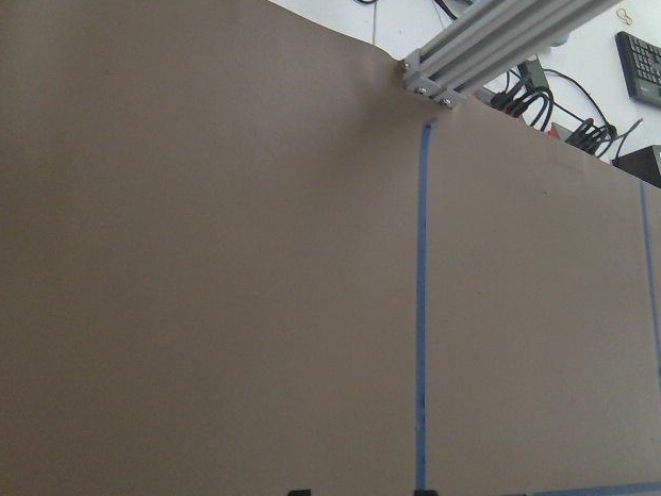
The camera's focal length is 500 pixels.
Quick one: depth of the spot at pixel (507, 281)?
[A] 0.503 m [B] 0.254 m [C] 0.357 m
A
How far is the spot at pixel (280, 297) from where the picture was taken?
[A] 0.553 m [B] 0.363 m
B
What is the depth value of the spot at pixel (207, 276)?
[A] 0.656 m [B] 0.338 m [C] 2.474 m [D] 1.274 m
B
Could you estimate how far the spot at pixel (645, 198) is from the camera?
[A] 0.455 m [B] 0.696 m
B
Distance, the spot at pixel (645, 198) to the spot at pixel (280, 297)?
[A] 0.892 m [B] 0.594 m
B
